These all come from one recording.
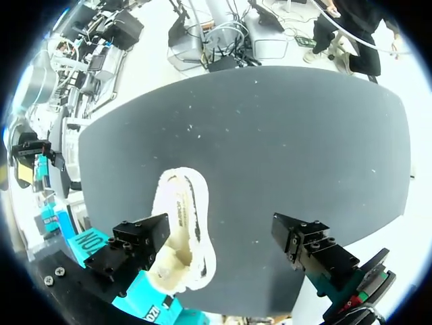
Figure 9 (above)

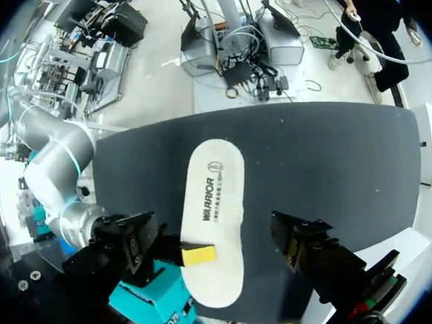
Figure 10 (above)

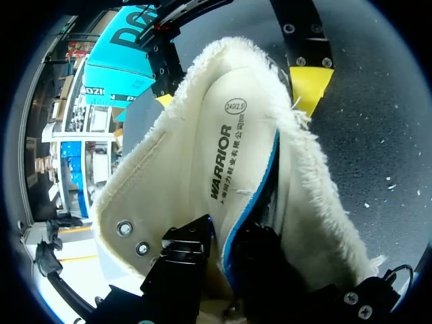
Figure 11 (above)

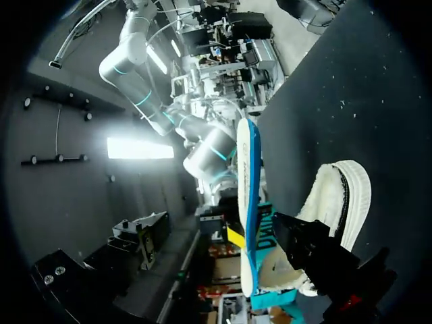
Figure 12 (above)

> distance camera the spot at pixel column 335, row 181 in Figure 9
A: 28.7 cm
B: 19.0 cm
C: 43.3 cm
B
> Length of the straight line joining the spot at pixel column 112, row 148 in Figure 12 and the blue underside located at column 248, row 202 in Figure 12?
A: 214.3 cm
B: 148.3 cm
A
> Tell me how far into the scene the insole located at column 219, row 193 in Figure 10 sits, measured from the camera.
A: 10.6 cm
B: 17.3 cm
B
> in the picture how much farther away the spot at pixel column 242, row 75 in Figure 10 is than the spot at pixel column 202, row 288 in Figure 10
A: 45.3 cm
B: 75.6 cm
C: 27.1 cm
B
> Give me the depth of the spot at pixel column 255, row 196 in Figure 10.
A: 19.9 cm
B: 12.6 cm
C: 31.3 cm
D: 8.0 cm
C
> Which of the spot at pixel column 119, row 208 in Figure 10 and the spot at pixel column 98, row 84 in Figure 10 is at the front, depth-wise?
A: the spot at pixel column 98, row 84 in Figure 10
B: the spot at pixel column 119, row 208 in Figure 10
B
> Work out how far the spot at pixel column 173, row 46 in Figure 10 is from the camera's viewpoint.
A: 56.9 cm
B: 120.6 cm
B
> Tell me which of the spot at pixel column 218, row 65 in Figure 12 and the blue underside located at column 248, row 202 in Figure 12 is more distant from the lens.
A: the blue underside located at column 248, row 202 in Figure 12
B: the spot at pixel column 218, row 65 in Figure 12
B
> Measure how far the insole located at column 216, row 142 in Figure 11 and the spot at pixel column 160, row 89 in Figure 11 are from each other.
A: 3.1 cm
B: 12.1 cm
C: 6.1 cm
C
